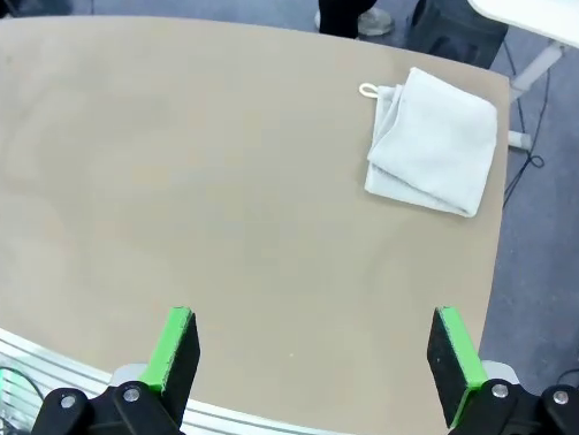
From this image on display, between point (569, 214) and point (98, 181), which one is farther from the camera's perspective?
point (569, 214)

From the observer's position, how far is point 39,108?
0.648m

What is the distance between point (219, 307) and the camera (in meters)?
0.589

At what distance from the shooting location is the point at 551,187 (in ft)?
4.748

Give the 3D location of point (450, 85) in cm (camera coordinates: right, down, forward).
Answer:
(23.8, -19.5, 56.3)

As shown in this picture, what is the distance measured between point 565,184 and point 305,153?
1.391 m

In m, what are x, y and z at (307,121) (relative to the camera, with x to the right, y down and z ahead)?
(0.027, -0.144, 0.613)

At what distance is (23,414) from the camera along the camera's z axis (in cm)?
72.1

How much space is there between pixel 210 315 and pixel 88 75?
0.466 m

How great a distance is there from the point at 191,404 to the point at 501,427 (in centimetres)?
73.8

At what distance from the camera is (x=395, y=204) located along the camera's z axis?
592 mm

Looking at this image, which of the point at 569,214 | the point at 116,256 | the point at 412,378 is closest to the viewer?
the point at 412,378

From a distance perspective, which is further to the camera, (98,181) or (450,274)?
(98,181)

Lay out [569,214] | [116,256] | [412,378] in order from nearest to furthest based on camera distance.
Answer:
[412,378], [116,256], [569,214]

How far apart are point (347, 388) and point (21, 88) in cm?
78.2

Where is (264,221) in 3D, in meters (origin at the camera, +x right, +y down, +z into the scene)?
(-0.036, 0.006, 0.599)

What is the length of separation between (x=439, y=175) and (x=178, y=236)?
38.9cm

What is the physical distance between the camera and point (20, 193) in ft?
2.070

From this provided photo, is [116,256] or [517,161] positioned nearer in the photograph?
[116,256]

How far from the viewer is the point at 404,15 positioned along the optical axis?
5.148 ft

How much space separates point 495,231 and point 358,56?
1.137 ft

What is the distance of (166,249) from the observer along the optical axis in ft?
1.981

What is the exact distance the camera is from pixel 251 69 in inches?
24.78
